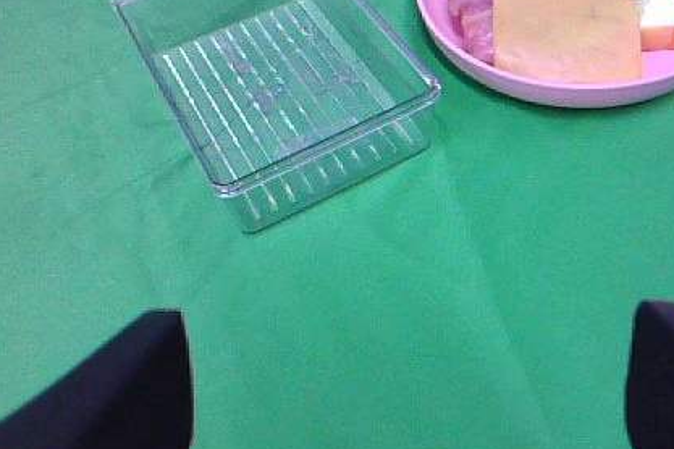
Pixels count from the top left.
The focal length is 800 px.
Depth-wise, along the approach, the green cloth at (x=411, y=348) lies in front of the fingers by 227 mm.
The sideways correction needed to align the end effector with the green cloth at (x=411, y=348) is 6 mm to the right.
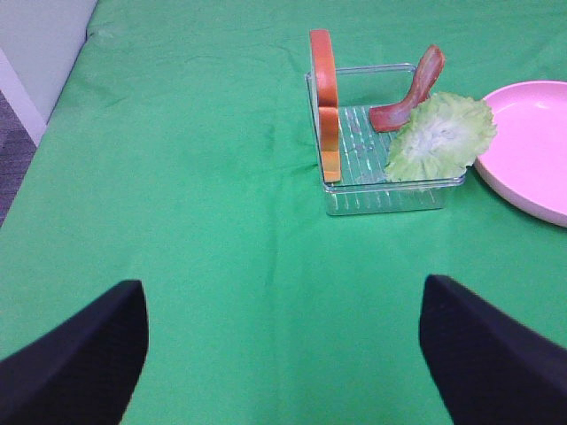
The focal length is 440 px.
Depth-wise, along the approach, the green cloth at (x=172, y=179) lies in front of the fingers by 358 mm.
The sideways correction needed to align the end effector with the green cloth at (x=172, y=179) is 116 mm to the left.
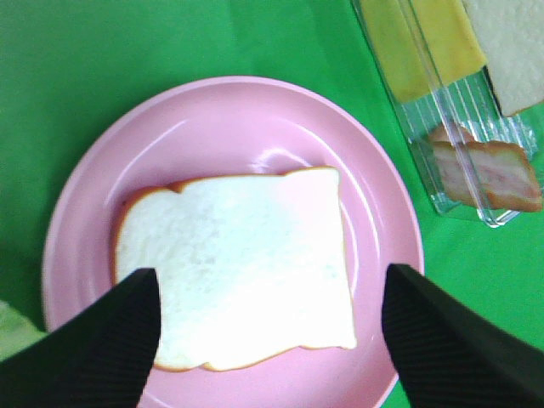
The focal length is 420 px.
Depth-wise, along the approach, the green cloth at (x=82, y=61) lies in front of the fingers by 133 mm.
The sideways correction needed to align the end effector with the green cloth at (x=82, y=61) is 98 mm to the left.
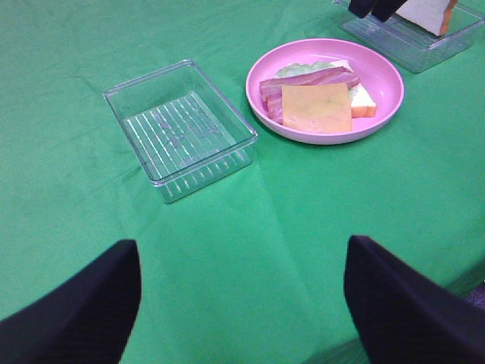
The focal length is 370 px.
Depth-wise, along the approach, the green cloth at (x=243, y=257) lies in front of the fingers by 227 mm.
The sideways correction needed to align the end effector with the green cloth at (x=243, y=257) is 6 mm to the right.
